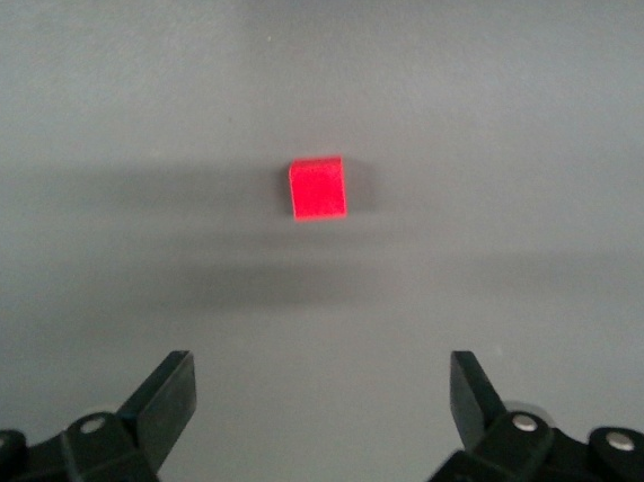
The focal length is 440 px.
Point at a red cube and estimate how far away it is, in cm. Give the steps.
Position in the image: (315, 178)
Edge pixels: (291, 191), (343, 186)
Span in pixels = sqrt((343 - 291)^2 + (191 - 186)^2) = 52 px
True span: about 3.5 cm
Distance = focal length * true span / span in pixels = 440 * 3.5 / 52 = 29.6 cm
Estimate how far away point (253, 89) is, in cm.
30.3
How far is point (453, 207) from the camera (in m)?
0.329
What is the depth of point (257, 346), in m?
0.360
